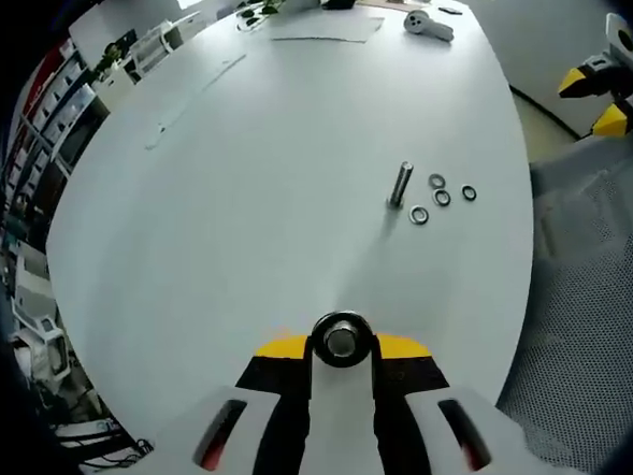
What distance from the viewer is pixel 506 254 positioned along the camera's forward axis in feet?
0.58

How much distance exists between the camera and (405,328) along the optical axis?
17.3cm

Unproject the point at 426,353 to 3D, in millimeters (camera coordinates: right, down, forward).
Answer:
(44, 48, 76)

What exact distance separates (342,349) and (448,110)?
0.33m

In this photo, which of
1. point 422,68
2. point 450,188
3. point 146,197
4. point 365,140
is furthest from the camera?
point 422,68

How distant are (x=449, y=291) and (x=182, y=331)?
10.67 inches

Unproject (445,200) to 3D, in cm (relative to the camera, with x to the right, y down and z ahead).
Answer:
(13.2, -3.8, 20.5)

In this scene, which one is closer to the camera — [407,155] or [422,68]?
[407,155]

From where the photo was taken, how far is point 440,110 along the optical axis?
0.819 feet

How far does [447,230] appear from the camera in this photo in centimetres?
19.5

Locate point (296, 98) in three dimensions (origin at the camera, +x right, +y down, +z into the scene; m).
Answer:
(-0.034, -0.201, 0.285)

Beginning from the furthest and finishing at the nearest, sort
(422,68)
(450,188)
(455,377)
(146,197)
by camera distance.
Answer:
1. (422,68)
2. (146,197)
3. (450,188)
4. (455,377)

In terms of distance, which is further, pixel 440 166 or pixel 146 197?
pixel 146 197

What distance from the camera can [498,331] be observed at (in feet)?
0.51

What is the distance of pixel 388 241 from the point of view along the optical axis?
20.0 centimetres

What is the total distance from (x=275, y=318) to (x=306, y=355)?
0.368ft

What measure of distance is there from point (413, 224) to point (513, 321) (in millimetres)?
153

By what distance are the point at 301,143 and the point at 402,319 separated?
217mm

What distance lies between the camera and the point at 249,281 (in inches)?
8.10

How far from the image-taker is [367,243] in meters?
0.20

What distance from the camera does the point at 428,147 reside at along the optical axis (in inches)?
9.02

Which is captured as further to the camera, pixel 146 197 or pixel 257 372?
pixel 146 197

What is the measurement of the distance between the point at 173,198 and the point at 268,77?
0.25m
